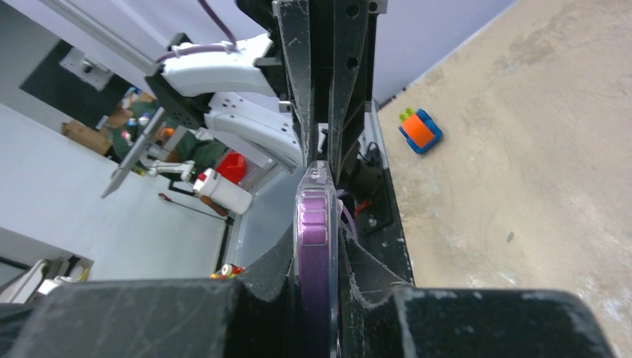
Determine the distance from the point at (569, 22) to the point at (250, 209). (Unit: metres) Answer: 0.889 m
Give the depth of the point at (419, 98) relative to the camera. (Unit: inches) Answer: 26.8 in
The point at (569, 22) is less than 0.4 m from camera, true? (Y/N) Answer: N
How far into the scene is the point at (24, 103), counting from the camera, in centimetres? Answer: 253.0 cm
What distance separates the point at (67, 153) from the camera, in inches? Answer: 98.4 in
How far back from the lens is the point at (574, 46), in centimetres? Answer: 46.1 cm
